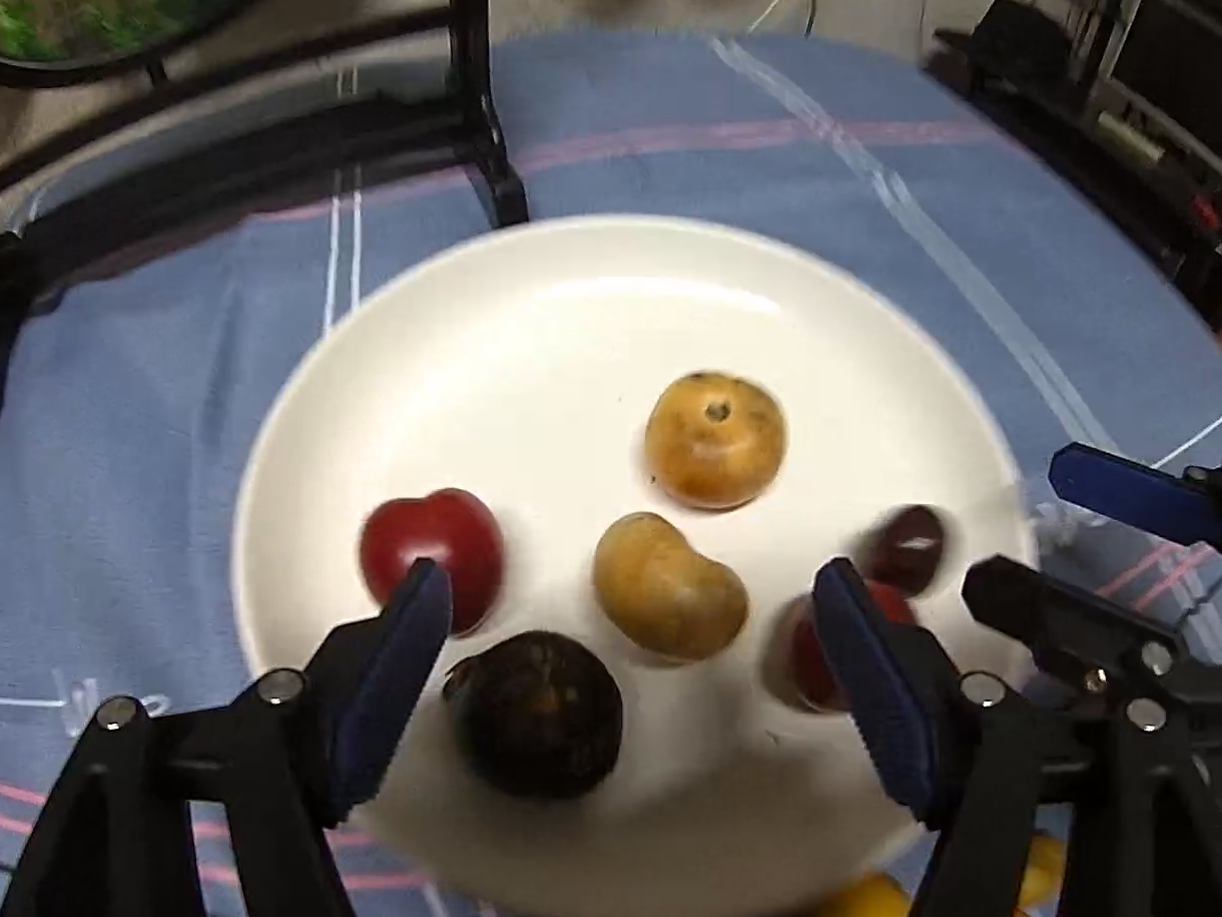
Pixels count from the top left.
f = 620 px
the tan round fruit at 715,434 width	0.045 m
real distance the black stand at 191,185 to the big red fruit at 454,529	0.274 m
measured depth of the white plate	0.235 m
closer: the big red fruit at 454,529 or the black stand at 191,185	the big red fruit
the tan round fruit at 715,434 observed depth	0.188 m
